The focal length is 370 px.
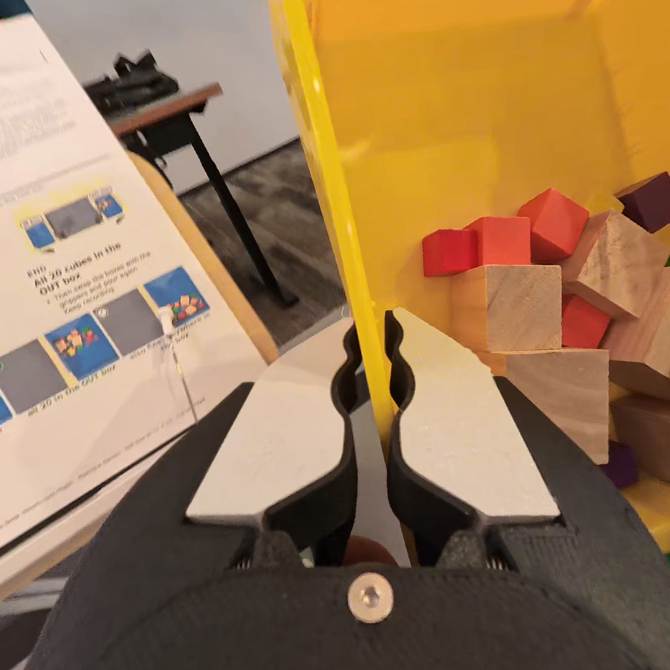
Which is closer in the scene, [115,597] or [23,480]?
[115,597]

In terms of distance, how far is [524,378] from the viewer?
0.466 ft

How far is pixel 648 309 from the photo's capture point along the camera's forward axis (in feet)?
0.511

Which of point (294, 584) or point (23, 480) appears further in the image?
point (23, 480)

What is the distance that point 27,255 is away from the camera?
0.263 m

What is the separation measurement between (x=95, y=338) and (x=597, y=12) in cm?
35.5

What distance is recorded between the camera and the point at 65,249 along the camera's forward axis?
10.50 inches

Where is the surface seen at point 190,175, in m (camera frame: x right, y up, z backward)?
(-1.484, 1.676, -4.139)

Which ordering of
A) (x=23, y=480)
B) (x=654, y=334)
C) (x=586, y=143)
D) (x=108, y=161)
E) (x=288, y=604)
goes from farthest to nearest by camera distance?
(x=108, y=161) > (x=23, y=480) > (x=586, y=143) > (x=654, y=334) > (x=288, y=604)

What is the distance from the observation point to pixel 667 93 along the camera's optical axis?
17.0 cm

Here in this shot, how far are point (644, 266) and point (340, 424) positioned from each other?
174 millimetres

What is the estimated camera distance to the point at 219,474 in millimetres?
72

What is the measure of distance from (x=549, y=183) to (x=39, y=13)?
4.495 metres

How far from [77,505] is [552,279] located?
0.294m

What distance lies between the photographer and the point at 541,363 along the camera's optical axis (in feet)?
0.469

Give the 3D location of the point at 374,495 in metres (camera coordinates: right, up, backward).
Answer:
(0.042, -0.159, -0.350)

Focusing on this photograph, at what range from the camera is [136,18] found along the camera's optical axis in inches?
135.10

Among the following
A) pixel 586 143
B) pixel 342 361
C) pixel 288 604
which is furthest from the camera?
pixel 586 143

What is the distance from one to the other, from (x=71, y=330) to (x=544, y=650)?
0.293 meters

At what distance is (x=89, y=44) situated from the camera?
11.040 ft

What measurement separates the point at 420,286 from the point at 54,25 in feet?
14.692

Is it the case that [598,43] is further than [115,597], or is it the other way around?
[598,43]

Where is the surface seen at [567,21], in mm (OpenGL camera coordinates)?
(128, 169, -190)
